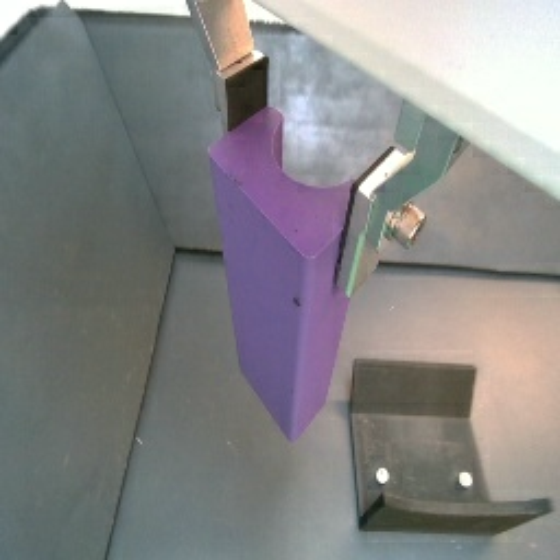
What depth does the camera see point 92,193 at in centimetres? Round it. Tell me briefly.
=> Looks like 34 centimeters.
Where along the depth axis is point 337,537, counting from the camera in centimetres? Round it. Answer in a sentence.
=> I'd say 29 centimeters.
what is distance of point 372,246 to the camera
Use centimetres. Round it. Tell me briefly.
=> Looks like 12 centimeters.
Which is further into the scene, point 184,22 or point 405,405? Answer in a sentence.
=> Point 184,22 is deeper.
